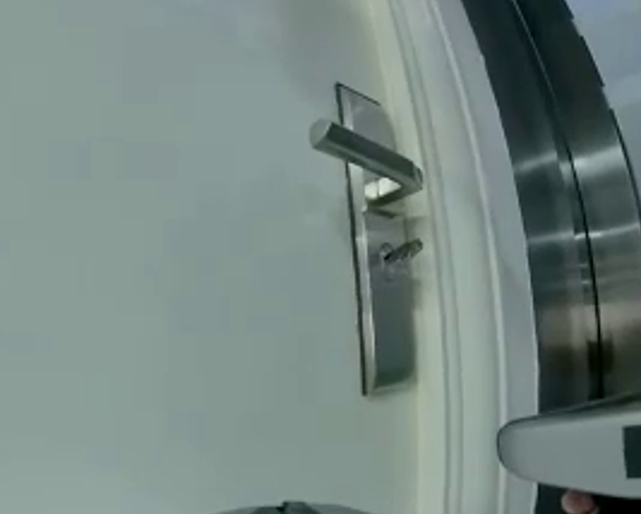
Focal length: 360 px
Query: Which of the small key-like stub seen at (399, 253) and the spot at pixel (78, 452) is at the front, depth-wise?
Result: The spot at pixel (78, 452)
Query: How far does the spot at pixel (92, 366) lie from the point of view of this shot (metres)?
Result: 0.187 metres
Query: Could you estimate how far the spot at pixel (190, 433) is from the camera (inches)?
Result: 8.4 inches
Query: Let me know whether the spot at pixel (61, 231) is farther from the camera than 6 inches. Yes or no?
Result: Yes
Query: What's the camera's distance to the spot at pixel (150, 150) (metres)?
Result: 0.247 metres
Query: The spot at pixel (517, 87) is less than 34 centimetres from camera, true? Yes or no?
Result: No
